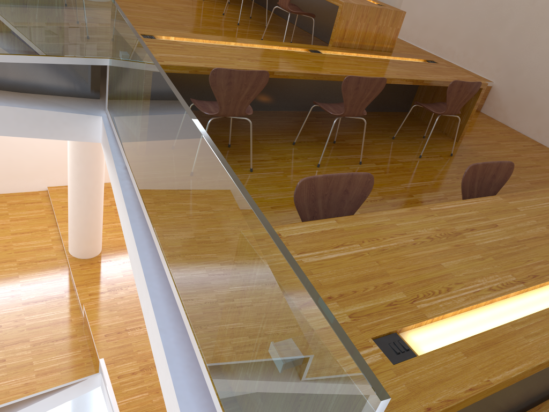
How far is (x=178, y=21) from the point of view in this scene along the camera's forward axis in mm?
4779

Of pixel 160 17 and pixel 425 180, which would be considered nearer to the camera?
pixel 425 180

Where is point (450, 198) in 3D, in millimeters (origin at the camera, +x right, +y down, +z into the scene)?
(1314, -54, 3547)

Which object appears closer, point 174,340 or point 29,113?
point 174,340

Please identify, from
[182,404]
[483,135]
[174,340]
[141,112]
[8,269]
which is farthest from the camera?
[8,269]

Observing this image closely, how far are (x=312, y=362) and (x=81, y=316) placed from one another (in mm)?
5233

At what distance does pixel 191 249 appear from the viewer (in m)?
1.89

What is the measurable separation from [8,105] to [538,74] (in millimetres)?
5173

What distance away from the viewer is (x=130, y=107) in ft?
9.28

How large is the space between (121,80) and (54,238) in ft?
14.6

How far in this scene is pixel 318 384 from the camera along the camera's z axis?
3.58 feet

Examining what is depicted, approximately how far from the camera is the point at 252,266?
1.38m

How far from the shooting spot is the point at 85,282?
605 centimetres

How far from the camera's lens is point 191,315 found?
195 centimetres

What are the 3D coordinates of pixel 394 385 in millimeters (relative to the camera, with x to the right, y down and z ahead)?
(290, 433, 1147)

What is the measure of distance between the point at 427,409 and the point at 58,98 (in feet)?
11.1

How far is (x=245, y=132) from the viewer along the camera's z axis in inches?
148

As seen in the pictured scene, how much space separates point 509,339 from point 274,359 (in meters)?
0.69

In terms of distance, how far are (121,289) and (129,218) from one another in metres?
3.62

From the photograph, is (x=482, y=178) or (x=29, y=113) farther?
(x=29, y=113)

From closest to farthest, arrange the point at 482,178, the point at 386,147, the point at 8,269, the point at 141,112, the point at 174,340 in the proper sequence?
the point at 174,340
the point at 482,178
the point at 141,112
the point at 386,147
the point at 8,269

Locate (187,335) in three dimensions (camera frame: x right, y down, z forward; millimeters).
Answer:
(-416, 615, 2269)

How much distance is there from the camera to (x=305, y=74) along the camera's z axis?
132 inches
